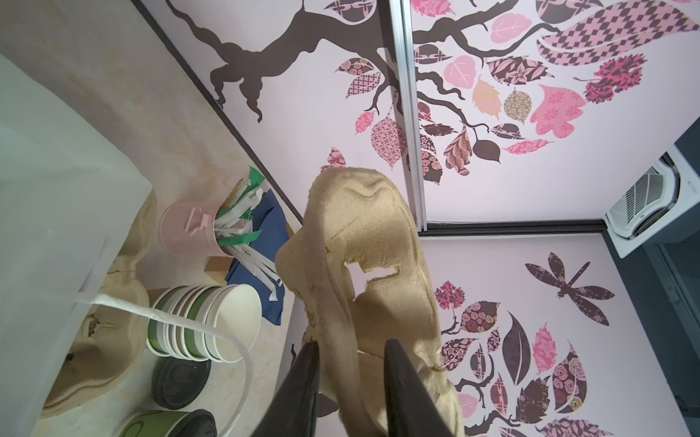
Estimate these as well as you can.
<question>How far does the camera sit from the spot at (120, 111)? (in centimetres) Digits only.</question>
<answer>38.0</answer>
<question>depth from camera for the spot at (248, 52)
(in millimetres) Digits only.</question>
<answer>501</answer>
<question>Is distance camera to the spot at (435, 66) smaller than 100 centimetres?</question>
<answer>yep</answer>
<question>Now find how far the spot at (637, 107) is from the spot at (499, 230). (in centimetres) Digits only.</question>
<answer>42.8</answer>
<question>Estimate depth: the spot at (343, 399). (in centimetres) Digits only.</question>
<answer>8.2</answer>
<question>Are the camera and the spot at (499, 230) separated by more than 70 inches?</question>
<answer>nope</answer>
